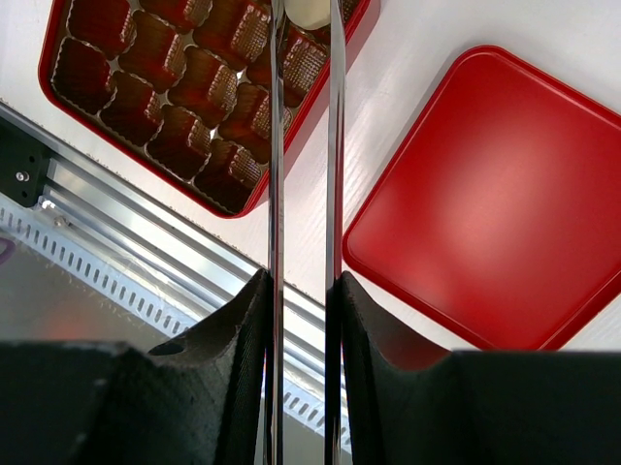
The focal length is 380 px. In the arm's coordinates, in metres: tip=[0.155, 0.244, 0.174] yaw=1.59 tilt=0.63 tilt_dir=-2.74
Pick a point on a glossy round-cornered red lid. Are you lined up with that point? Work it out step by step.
Glossy round-cornered red lid: pixel (488, 225)
Where the gripper would land if it went straight down: (362, 197)
Gap right in the image ≈ 0.094 m
Gap up in the image ≈ -0.015 m
Image right, in the arm's axes = (cos(yaw), sin(yaw)) = (cos(1.59), sin(1.59)) = (-0.019, 1.000)
Image up, in the arm's axes = (-sin(yaw), cos(yaw)) = (-1.000, -0.019)
Move = gap right × image right + gap up × image up = 0.094 × (-0.019, 1.000) + (-0.015) × (-1.000, -0.019) = (0.013, 0.094) m
Target = tip + move = (0.155, 0.244) + (0.013, 0.094) = (0.168, 0.338) m
Length of the move = √(0.013² + 0.094²) = 0.095 m
Lined up (within 0.02 m)? 0.095 ≥ 0.02, so no
